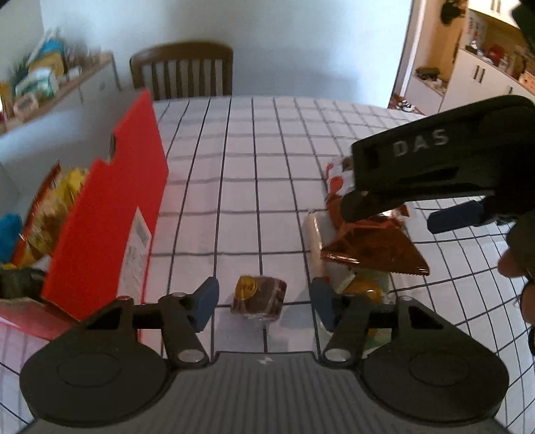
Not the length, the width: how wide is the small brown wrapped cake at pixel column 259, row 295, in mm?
34 millimetres.
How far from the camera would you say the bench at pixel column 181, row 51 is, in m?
0.750 metres.
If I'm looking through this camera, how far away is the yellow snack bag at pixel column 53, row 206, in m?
0.123 metres.
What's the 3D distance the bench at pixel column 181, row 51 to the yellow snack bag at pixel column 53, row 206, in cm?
91.4 centimetres.
